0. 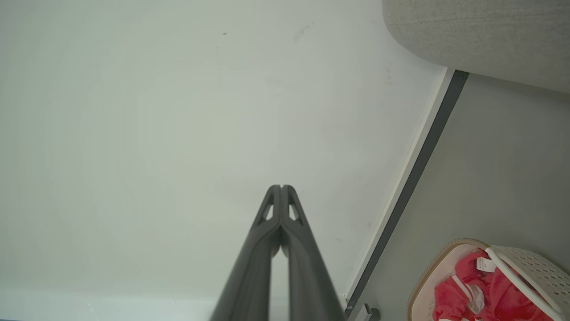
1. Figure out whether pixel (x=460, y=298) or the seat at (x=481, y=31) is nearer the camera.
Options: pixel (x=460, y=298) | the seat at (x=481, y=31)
the seat at (x=481, y=31)
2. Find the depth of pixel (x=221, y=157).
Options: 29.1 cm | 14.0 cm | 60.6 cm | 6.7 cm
60.6 cm
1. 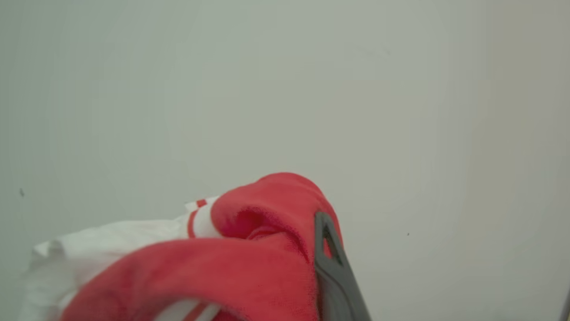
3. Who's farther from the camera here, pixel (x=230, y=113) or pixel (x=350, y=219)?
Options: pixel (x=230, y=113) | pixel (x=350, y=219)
pixel (x=350, y=219)
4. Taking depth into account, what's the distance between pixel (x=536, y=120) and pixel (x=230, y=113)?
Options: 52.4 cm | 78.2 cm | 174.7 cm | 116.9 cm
52.4 cm
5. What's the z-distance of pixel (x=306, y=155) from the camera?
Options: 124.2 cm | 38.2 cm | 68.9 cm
38.2 cm
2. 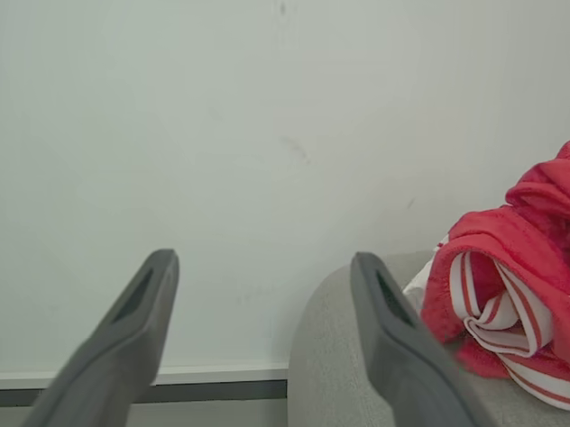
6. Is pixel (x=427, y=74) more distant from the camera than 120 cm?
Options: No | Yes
No
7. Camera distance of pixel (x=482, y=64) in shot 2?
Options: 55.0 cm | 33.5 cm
55.0 cm
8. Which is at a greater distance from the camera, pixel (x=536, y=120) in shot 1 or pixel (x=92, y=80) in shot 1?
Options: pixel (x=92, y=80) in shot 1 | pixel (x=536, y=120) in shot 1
pixel (x=536, y=120) in shot 1
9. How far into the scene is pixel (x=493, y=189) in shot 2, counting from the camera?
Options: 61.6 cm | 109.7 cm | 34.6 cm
61.6 cm
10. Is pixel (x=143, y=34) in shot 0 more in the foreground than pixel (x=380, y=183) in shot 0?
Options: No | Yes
Yes
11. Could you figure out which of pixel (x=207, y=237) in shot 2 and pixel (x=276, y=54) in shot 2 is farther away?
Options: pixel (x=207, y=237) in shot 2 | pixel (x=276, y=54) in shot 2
pixel (x=207, y=237) in shot 2
